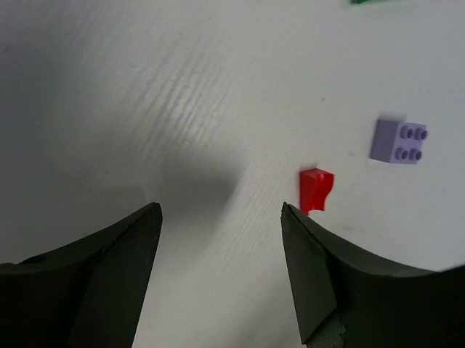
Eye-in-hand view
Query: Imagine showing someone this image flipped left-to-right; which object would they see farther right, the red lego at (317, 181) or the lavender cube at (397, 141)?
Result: The red lego.
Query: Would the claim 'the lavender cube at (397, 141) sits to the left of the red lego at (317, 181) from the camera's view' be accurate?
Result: No.
